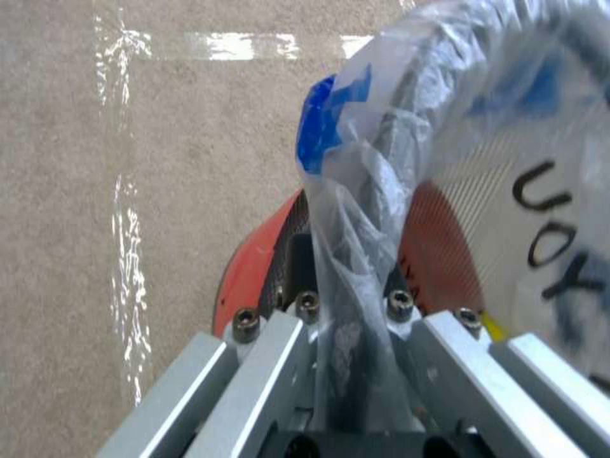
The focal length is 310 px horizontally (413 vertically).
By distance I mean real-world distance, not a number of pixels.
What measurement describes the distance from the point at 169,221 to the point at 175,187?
0.04 metres

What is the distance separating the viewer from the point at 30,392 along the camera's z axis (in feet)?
1.20

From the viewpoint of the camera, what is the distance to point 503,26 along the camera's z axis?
110 mm

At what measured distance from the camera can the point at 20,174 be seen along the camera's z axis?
403 mm

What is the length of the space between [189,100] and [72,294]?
0.27 metres

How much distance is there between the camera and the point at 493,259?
0.20 meters

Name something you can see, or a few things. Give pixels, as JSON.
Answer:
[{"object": "bag", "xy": [356, 190]}]

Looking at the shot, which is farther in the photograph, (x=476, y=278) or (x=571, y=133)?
(x=476, y=278)

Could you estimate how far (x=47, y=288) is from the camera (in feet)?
1.29

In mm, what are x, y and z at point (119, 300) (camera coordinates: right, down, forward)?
(-249, 75, 415)

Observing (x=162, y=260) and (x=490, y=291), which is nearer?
(x=490, y=291)

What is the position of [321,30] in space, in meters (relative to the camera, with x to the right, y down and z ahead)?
(0.033, -0.284, 0.601)

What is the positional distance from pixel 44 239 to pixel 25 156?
0.294ft

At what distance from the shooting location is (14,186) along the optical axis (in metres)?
0.40

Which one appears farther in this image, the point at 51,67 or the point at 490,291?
the point at 51,67

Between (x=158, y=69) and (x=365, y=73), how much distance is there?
482 mm

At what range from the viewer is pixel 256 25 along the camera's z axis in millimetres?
561

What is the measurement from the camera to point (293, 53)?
570mm
